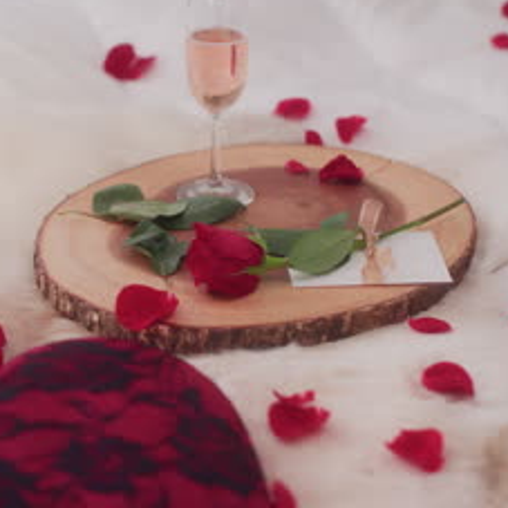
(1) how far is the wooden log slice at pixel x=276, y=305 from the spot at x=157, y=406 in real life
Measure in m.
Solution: 0.203 m
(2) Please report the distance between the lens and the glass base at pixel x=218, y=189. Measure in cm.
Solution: 138.6 cm
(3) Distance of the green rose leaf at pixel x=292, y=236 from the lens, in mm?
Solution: 1301 mm
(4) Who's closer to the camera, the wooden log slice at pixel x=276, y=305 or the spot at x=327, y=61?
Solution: The wooden log slice at pixel x=276, y=305
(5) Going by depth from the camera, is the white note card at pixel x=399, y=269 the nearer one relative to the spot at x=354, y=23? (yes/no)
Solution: Yes
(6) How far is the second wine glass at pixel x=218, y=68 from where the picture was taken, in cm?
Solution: 134.7 cm
